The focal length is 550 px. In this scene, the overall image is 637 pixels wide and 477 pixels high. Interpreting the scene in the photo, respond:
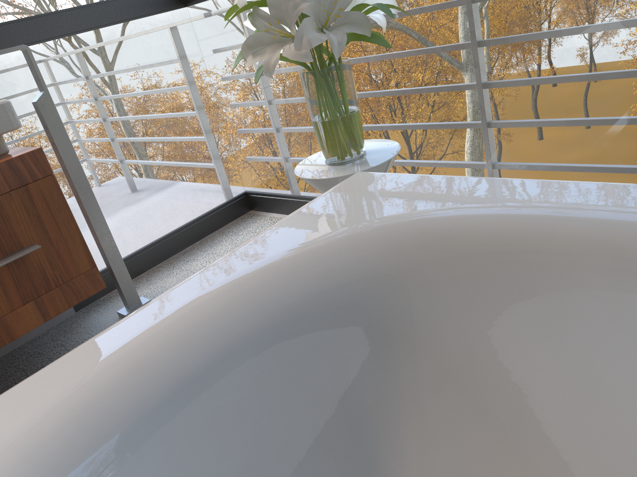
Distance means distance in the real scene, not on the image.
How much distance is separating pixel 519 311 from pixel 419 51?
4.94 m

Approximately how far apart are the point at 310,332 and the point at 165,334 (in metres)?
0.24

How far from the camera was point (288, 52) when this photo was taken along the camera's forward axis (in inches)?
49.8

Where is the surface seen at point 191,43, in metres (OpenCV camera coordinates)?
(-1.14, -1.71, 4.97)

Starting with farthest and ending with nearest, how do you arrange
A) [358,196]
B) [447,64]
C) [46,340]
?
[447,64] > [46,340] > [358,196]

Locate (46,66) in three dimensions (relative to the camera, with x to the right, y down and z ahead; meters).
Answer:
(-3.71, -2.27, 7.52)

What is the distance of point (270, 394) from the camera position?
912mm

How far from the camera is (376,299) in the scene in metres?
0.98

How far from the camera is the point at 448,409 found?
3.16 feet

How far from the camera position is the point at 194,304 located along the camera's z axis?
0.92 m

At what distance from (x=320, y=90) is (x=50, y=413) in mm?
977

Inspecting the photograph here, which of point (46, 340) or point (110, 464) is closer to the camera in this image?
point (110, 464)

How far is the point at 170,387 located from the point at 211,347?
9 cm

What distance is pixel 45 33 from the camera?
2.02m

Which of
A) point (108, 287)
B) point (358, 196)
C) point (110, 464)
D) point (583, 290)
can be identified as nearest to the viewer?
point (110, 464)

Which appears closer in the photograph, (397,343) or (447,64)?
(397,343)

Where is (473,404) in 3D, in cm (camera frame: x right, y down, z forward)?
(27, 30, 95)

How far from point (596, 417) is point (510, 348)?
0.52 ft

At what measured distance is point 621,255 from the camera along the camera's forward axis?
810 mm

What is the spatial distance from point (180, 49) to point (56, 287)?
20.4 feet

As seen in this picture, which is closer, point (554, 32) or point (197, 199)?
point (554, 32)

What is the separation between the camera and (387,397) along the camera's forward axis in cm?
98

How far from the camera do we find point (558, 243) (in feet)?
2.86
